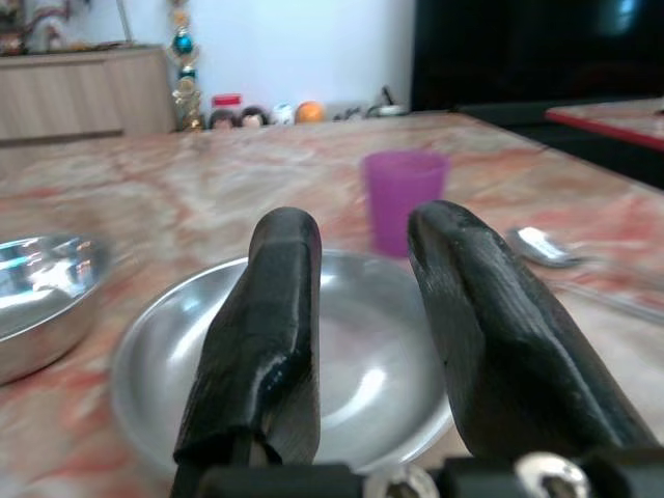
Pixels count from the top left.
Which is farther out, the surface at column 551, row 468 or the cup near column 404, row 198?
cup near column 404, row 198
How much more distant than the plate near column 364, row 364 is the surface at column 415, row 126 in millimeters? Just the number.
603
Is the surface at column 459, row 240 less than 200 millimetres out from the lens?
yep
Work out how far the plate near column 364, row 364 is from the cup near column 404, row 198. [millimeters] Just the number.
136
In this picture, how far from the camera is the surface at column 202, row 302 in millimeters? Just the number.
272
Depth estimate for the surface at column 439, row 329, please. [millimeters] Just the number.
84
